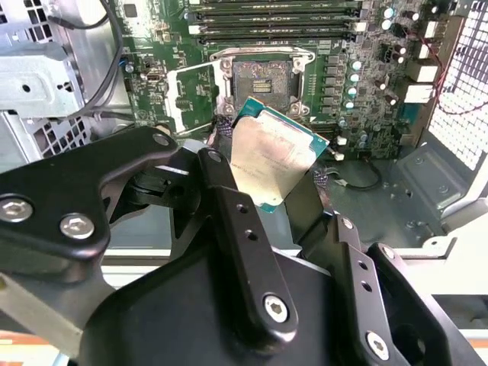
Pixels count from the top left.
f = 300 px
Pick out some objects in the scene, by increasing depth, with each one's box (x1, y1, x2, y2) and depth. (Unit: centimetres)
black RAM slot: [195, 8, 347, 19], 27.1 cm
red wire: [407, 33, 488, 115], 27.6 cm
black RAM slot: [199, 32, 354, 44], 28.5 cm
black cable: [47, 14, 108, 30], 28.9 cm
green motherboard: [113, 0, 446, 159], 29.5 cm
metal CPU socket: [233, 60, 299, 113], 30.8 cm
black cable: [336, 159, 383, 191], 32.0 cm
black cable: [94, 111, 134, 121], 35.0 cm

